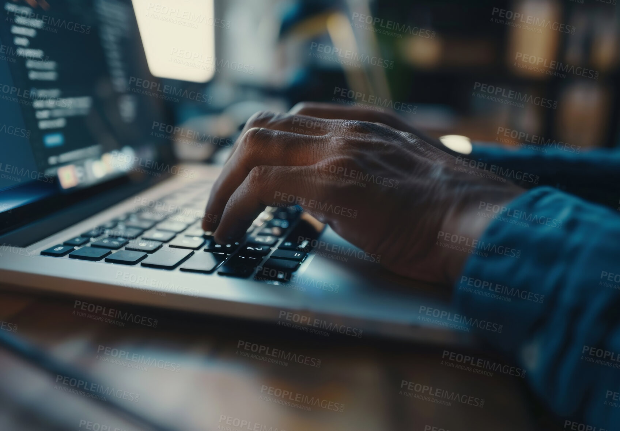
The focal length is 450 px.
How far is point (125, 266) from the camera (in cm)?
19.9
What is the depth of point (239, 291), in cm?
18.1
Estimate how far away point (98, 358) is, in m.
0.171
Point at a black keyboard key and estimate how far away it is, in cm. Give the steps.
Position in the image: (166, 258)
Opposite edges: (140, 263), (193, 252)
Size in pixels = √((193 − 140)² + (263 − 252)²) = 54 px
True size ≈ 2.5 cm
Depth = focal length × true size ÷ size in pixels = 450 × 2.5 ÷ 54 = 20.8 cm
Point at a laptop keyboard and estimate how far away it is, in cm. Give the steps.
Position in the image: (189, 243)
Opposite edges: (42, 250), (309, 245)
Size in pixels = √((309 − 42)² + (250 − 245)²) = 267 px
True size ≈ 13.2 cm
Depth = focal length × true size ÷ size in pixels = 450 × 13.2 ÷ 267 = 22.2 cm
